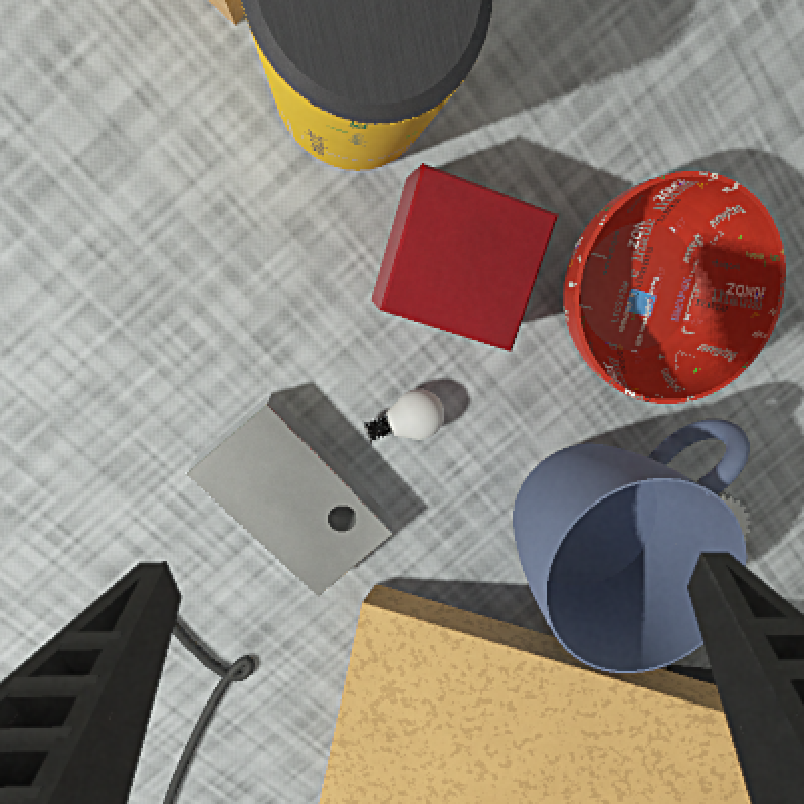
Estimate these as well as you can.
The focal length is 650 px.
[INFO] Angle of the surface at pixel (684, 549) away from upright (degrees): 6
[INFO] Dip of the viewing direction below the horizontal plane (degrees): 76
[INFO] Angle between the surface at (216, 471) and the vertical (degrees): 90
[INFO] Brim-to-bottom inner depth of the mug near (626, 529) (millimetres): 70
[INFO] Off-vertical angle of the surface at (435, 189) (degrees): 90
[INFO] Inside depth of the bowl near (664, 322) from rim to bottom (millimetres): 42
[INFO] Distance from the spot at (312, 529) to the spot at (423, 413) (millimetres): 76
